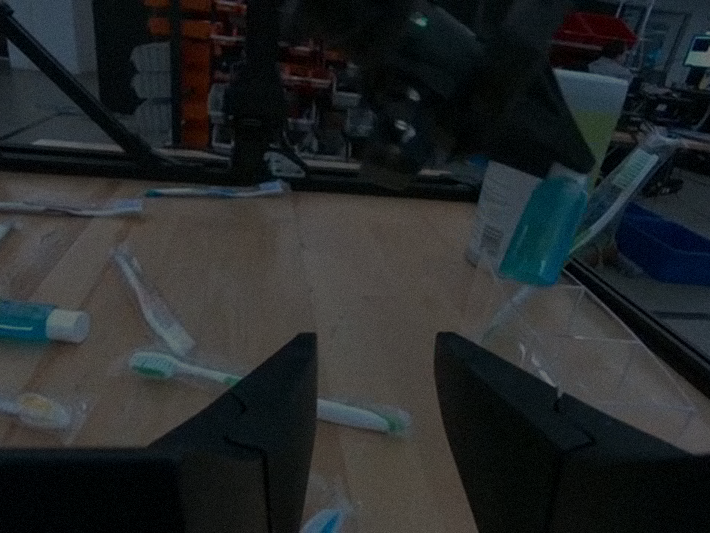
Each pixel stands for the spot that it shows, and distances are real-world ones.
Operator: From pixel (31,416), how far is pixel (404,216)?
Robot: 50.3 cm.
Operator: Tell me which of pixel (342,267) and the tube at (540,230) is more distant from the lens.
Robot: Pixel (342,267).
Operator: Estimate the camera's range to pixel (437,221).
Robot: 67.4 cm.
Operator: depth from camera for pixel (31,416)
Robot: 26.7 cm.
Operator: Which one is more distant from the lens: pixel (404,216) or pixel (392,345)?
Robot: Pixel (404,216).
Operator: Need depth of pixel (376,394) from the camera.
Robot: 33.5 cm.
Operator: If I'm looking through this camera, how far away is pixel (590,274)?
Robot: 54.7 cm.
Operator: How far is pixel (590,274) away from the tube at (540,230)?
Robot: 27.8 cm.
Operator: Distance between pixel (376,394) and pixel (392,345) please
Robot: 6.3 cm.
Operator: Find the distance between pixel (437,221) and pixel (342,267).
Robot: 22.1 cm.
